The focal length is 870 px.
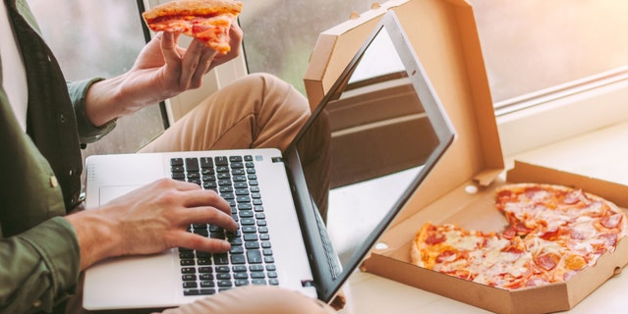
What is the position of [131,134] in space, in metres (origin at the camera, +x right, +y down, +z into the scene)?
(-0.44, -0.05, 2.08)

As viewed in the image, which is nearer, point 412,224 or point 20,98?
point 20,98

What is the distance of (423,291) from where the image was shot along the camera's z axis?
1773 mm

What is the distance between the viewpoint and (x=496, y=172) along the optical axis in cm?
212

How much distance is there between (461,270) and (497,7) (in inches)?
35.8

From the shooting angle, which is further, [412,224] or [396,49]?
[412,224]

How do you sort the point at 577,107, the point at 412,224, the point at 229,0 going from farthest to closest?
the point at 577,107, the point at 412,224, the point at 229,0

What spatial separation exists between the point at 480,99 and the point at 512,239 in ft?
1.29

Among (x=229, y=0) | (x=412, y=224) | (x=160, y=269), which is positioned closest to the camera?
(x=160, y=269)

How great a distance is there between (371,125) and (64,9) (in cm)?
83

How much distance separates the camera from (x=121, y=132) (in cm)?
206

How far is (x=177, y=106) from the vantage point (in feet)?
6.77

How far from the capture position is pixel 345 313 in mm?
1644

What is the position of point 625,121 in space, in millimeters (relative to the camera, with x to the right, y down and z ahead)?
(859, -99, 2405)

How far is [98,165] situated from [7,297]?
436mm

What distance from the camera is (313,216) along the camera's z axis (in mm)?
1391

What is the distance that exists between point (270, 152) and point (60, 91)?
0.38m

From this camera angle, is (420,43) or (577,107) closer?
(420,43)

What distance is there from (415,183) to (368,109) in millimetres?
325

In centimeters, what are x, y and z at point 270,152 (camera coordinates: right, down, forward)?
(-8, -1, 158)

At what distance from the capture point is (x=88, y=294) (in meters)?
1.19

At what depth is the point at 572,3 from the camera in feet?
7.98

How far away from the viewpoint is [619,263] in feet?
5.74
